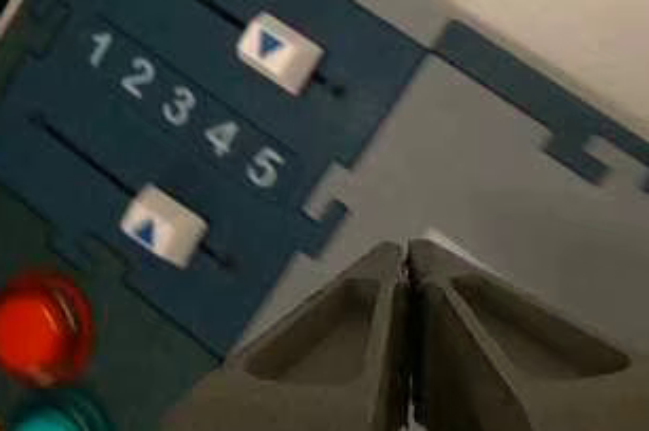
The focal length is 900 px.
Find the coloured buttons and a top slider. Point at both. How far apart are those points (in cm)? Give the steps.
Coloured buttons: pixel (41, 324), depth: about 24.6 cm
Top slider: pixel (277, 49), depth: about 22.7 cm
Gap across the image: about 10.0 cm
Depth gap = 24.6 - 22.7 = 1.9 cm
Distance = sqrt(gap across the image^2 + depth gap^2) = sqrt(10.0^2 + 1.9^2) = 10.2 cm
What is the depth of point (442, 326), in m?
0.109
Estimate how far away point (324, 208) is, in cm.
23.8
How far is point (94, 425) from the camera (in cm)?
24.8
